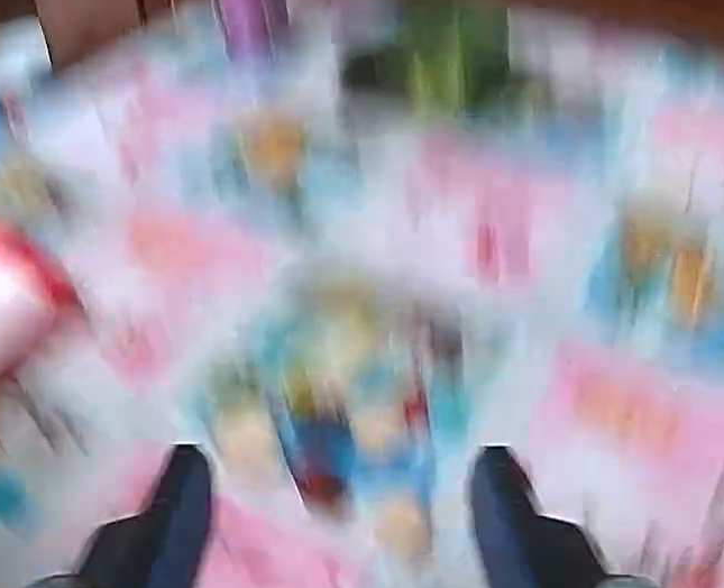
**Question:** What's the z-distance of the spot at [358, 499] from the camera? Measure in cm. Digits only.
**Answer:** 28.1

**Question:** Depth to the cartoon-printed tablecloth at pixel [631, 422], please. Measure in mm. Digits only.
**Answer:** 303

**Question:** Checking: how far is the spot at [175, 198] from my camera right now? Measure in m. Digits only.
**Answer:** 0.445

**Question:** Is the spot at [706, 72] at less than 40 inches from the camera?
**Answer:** Yes

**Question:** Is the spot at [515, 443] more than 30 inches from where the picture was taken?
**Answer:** No

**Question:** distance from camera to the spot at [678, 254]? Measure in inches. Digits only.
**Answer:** 15.3

